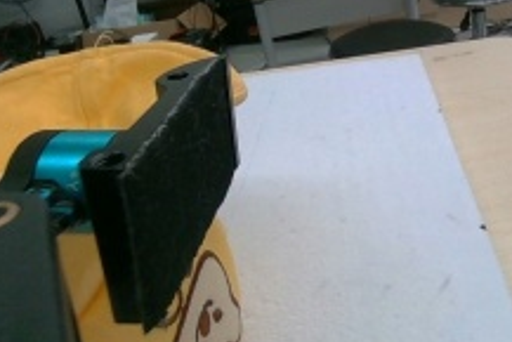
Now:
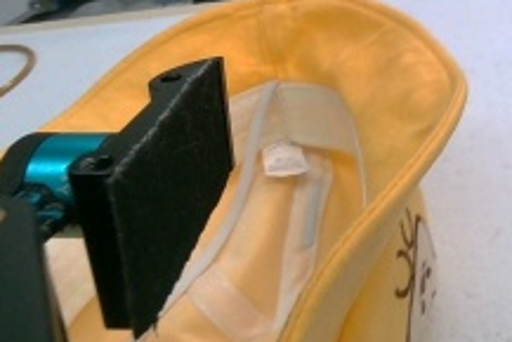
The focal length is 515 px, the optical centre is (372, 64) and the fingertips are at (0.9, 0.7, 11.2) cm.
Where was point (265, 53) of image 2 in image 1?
[78, 108]
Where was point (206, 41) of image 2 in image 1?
[12, 99]
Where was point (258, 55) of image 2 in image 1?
[70, 111]
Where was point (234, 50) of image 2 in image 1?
[44, 108]
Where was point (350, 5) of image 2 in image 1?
[166, 52]
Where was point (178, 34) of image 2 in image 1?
out of view
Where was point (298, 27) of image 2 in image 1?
[114, 79]
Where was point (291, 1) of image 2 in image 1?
[110, 54]
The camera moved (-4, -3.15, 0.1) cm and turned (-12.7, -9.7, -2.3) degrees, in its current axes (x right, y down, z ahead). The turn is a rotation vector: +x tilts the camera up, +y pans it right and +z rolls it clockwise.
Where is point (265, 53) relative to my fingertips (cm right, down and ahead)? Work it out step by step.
Same point in image 1: (78, 108)
Lens distortion: small
With the camera's turn undone = (78, 108) rotated by (12.7, 9.7, 2.3) degrees = (184, -15)
Parallax in x = 184 - 265 = -81 px
Pixels from centre = 184 - 372 = -188 px
Depth = (focal length * move right - pixels from centre * move ahead) / parallax = (515 * (-4) - (-188) * 0.1) / (-81) = (-2060 - (-18.8)) / (-81) = -2041.2 / (-81) = 25.2 cm
Right of the camera = (x - centre x) * depth / focal length = (265 - 372) * 25.2 / 515 = -5.2 cm
Down from the camera = (y - centre y) * depth / focal length = (53 - 64) * 25.2 / 515 = -0.5 cm
From the fingertips = (right, down, depth) - fingertips = (-5.2, -0.5, 25.2) - (0.9, 0.7, 11.2) = (-6.1, -1.2, 14.0) cm
Would the fingertips close on that exact spot? no
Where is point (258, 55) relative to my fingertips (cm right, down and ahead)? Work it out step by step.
Same point in image 1: (70, 111)
Lens distortion: small
With the camera's turn undone = (70, 111) rotated by (12.7, 9.7, 2.3) degrees = (177, -13)
Parallax in x = 177 - 258 = -81 px
Pixels from centre = 177 - 372 = -195 px
Depth = (focal length * move right - pixels from centre * move ahead) / parallax = (515 * (-4) - (-195) * 0.1) / (-81) = (-2060 - (-19.5)) / (-81) = -2040.5 / (-81) = 25.2 cm
Right of the camera = (x - centre x) * depth / focal length = (258 - 372) * 25.2 / 515 = -5.6 cm
Down from the camera = (y - centre y) * depth / focal length = (55 - 64) * 25.2 / 515 = -0.4 cm
From the fingertips = (right, down, depth) - fingertips = (-5.6, -0.4, 25.2) - (0.9, 0.7, 11.2) = (-6.5, -1.1, 14.0) cm
Would the fingertips close on that exact spot? no
